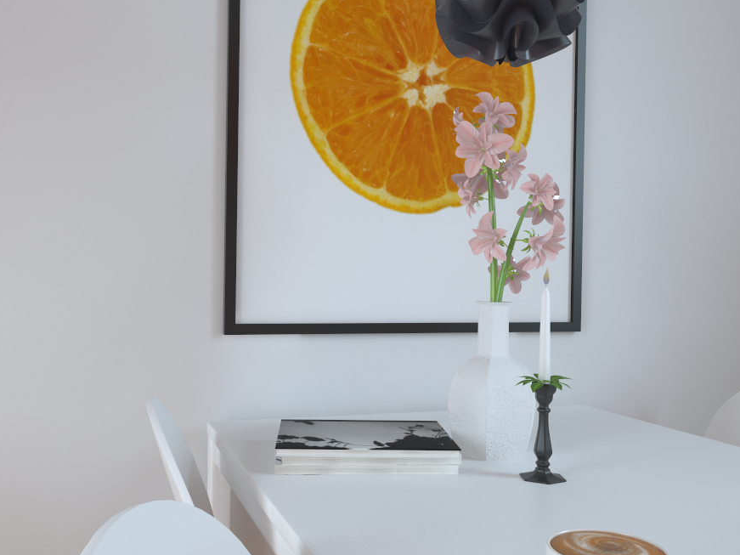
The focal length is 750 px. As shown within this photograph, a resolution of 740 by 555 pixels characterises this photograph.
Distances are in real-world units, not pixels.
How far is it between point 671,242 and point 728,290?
0.67 feet

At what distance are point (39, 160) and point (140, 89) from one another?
8.8 inches

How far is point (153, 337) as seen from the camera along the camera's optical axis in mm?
1394

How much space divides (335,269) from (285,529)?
73 centimetres

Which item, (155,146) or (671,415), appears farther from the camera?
(671,415)

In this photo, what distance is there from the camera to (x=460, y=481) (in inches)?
40.6

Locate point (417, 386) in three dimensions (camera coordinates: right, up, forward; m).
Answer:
(0.10, -0.23, 1.59)

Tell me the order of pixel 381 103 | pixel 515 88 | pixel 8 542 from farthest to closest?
pixel 515 88, pixel 381 103, pixel 8 542

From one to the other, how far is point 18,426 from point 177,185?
1.71 ft

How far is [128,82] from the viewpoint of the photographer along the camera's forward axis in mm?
1375

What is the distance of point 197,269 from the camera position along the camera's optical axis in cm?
142

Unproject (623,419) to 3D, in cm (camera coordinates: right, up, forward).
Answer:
(50, -28, 153)

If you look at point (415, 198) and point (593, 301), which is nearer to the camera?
point (415, 198)

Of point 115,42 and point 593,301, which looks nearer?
point 115,42

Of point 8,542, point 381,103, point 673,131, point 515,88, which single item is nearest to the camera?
point 8,542

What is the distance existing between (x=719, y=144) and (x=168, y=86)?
130 cm

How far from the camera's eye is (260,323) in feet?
4.78

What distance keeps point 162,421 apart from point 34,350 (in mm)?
378

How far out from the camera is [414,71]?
61.7 inches

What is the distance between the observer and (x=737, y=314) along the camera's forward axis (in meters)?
1.89

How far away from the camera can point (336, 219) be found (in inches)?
59.5

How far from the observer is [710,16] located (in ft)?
6.07

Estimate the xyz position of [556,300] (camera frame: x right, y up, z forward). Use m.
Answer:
(0.41, -0.05, 1.69)
